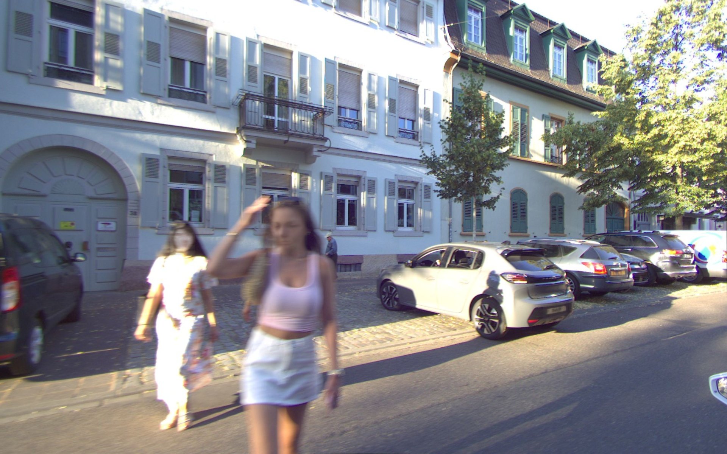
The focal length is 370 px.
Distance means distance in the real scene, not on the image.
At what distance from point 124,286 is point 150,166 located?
10.4ft

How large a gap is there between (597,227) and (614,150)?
24.1 feet

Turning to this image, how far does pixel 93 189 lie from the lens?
9.74 metres

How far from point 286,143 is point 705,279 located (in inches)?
614

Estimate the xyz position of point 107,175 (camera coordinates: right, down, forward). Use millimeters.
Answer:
(-6886, -1379, 9908)

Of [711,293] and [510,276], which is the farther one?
[711,293]

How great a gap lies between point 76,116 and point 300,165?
596 cm

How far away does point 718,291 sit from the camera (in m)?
10.7

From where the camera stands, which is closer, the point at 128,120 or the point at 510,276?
the point at 510,276

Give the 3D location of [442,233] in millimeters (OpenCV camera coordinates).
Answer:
(3183, 138, 15664)

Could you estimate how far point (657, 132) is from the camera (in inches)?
615

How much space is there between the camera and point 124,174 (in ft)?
32.4

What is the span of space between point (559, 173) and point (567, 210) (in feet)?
11.6

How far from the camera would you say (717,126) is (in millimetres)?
13210

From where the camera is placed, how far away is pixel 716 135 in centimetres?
1324

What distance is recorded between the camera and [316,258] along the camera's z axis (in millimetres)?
1968

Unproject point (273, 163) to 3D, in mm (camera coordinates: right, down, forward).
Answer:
(-2988, -2049, 11948)

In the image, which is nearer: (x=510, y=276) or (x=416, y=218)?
(x=510, y=276)

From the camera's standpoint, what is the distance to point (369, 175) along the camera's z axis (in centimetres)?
1382

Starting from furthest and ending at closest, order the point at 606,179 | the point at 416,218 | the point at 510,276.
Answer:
the point at 606,179 → the point at 416,218 → the point at 510,276

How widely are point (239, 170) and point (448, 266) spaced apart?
7.59m

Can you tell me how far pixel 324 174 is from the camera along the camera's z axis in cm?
1285

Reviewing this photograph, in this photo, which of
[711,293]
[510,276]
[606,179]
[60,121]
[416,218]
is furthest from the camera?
[606,179]
